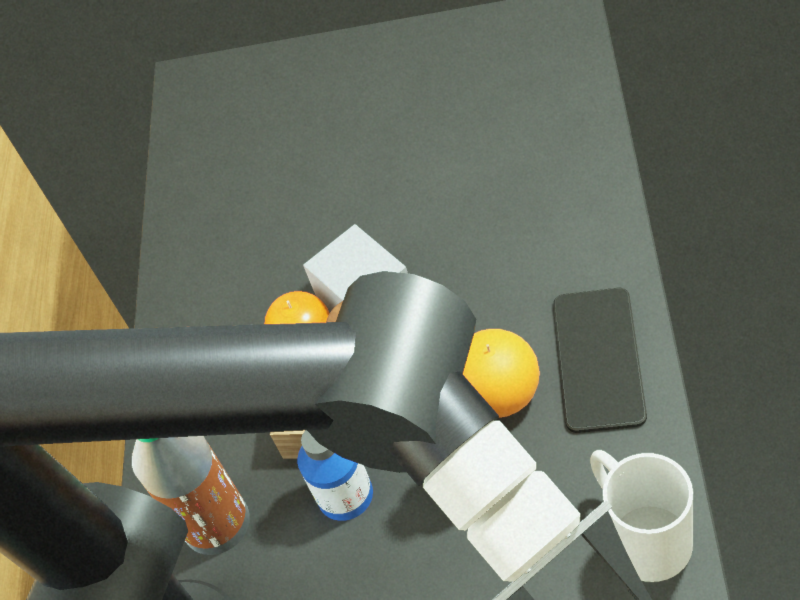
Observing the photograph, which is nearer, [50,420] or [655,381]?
[50,420]

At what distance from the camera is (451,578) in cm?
115.8

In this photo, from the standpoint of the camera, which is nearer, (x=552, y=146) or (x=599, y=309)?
(x=599, y=309)

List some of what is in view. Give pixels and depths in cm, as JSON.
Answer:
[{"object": "phone", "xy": [599, 361], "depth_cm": 124.7}]

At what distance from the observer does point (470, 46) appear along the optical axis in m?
1.534

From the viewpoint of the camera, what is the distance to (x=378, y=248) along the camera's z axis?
1296mm

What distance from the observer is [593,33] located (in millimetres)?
1509

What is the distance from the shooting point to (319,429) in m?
0.866

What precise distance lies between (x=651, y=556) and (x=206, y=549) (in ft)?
1.337

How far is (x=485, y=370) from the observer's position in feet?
3.894

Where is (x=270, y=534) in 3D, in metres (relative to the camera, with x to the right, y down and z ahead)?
(-0.121, 0.219, 1.216)

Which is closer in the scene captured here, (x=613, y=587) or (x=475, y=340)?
(x=613, y=587)

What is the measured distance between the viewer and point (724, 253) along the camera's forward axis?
2.261 m

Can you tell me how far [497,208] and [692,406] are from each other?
2.787 ft

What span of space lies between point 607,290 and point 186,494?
18.16 inches

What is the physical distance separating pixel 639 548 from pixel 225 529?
375mm

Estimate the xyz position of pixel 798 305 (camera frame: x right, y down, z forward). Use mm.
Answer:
(665, 9, 2175)

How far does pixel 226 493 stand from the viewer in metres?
1.167
